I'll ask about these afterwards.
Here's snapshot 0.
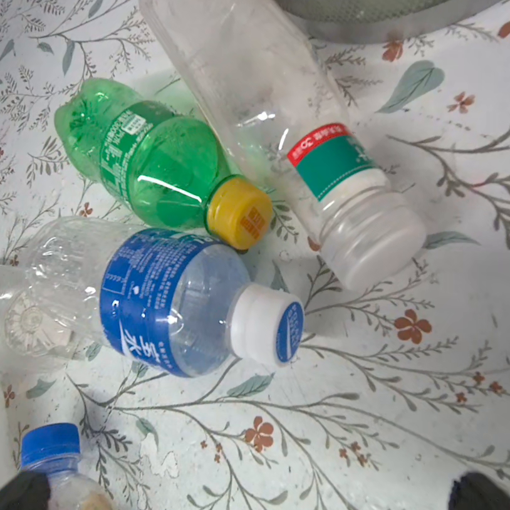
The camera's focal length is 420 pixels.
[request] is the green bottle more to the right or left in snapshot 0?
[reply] Left.
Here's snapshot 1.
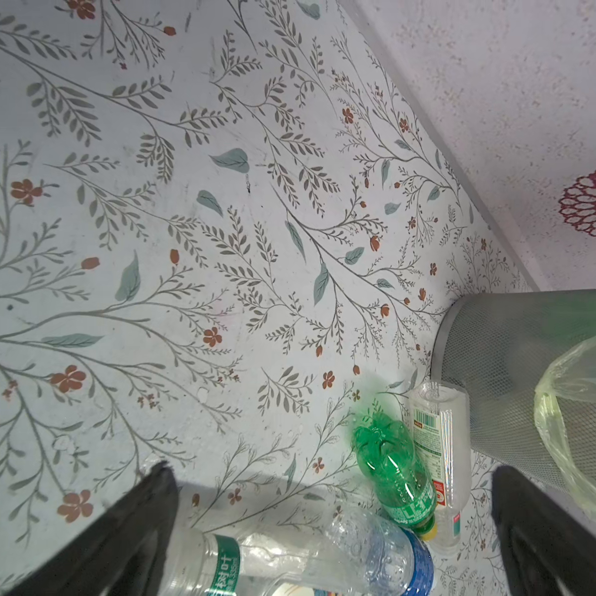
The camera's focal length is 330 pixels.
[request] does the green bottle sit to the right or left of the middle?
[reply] Right.
